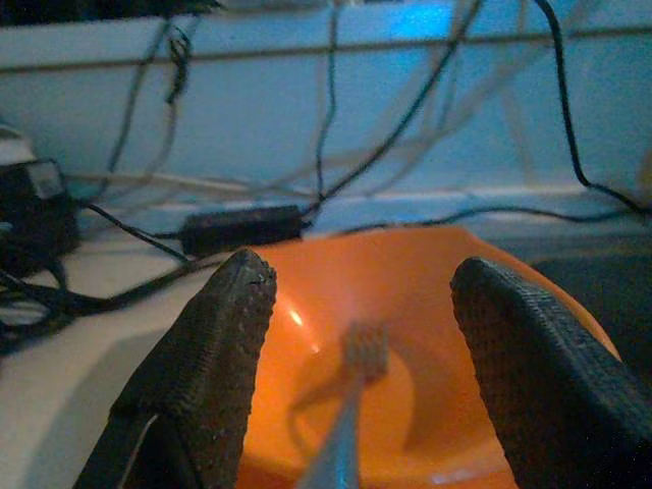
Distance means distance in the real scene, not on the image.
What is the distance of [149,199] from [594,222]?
51.3 centimetres

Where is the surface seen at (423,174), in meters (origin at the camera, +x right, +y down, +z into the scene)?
(0.109, -0.088, 0.476)

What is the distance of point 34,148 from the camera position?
469mm

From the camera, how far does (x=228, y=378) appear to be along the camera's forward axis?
0.232 feet

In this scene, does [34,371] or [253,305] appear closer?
[253,305]

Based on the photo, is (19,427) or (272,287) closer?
(272,287)

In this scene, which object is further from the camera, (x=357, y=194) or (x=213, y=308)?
(x=357, y=194)

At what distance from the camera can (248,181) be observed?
1.557ft

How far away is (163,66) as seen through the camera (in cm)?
42.4

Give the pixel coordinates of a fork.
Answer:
(350, 398)

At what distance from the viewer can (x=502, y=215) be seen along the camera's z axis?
1.581ft

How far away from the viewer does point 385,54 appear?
0.41 metres

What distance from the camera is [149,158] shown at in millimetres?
468

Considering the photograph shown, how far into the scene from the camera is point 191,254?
1.409 ft

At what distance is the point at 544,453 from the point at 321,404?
184 mm

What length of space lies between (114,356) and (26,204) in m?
0.23

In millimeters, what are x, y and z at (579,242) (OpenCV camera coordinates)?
(260, -9, 427)

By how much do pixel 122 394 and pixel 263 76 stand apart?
1.381ft
